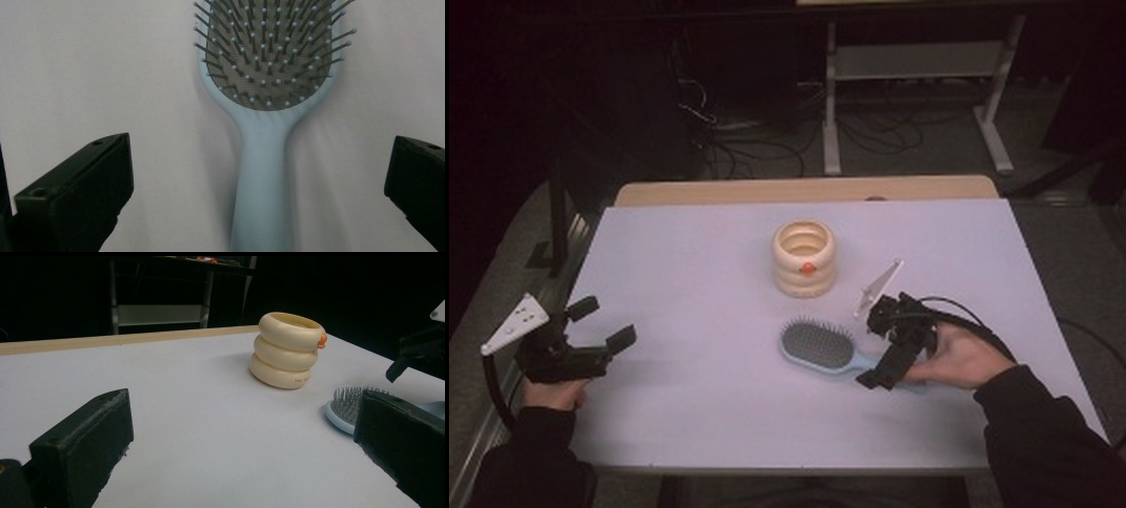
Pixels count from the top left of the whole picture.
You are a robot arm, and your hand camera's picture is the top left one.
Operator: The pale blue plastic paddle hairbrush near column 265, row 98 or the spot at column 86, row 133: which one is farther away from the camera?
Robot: The spot at column 86, row 133
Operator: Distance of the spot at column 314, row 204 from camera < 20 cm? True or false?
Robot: True
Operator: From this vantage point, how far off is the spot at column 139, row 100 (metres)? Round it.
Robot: About 0.15 m
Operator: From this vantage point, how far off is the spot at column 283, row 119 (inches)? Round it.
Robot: About 5 in
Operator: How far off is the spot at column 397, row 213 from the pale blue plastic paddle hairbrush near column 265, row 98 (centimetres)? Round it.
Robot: About 9 cm
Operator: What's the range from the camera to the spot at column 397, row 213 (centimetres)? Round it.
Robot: About 13 cm
